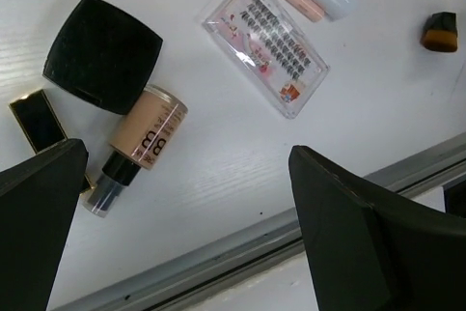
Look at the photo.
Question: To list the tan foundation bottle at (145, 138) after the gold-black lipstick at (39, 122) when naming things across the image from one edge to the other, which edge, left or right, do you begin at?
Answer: left

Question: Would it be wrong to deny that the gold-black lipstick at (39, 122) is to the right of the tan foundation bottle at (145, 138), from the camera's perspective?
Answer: no

